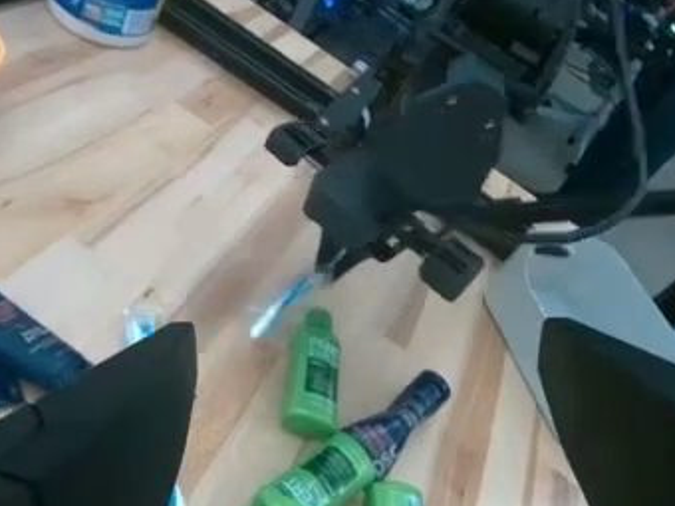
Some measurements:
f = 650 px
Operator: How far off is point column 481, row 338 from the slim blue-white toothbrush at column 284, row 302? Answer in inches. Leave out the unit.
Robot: 8.1
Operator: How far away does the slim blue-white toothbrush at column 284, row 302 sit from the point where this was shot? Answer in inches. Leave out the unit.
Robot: 20.0
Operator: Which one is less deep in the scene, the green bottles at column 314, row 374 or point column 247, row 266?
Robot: green bottles at column 314, row 374
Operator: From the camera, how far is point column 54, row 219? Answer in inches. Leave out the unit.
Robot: 18.0
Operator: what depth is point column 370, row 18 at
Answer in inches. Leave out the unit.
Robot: 112.7
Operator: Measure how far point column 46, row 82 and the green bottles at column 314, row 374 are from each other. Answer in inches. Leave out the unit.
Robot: 13.9
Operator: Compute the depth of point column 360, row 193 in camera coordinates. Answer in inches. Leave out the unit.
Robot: 16.0
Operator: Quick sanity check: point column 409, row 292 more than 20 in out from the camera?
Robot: Yes
